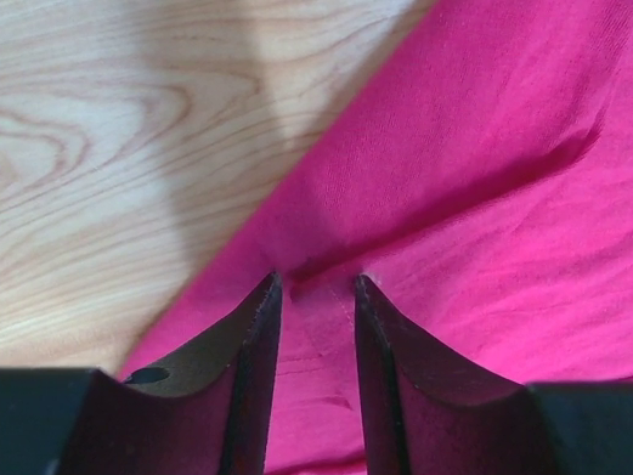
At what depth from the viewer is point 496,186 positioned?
0.469 ft

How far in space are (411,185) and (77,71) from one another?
9.3cm

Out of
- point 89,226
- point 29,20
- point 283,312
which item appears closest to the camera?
point 29,20

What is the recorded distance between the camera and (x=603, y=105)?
0.435ft

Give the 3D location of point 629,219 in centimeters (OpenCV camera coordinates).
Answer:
(10.8, -0.6, 16.1)

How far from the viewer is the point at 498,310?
0.583 ft

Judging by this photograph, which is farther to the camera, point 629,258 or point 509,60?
point 629,258

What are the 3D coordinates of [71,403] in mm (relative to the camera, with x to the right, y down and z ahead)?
(-17, 11, 33)

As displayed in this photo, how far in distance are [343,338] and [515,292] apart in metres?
0.066

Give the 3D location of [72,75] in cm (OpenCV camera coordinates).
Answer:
(-6.0, -4.0, 11.4)

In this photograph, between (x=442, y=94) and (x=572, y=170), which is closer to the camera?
(x=442, y=94)

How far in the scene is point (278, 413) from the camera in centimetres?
19.5

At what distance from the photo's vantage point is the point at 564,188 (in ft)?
0.491

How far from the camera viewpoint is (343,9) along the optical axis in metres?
0.113

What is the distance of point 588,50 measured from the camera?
0.124 meters

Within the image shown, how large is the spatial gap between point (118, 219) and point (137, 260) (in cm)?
1.5

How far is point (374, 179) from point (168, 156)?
58 millimetres

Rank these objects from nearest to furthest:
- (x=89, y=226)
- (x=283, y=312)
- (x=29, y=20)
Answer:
(x=29, y=20) → (x=89, y=226) → (x=283, y=312)

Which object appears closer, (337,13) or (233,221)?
(337,13)

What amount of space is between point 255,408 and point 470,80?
0.316 feet

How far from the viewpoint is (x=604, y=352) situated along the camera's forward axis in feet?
0.658

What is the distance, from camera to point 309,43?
0.384 feet

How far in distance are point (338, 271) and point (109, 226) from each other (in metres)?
0.070
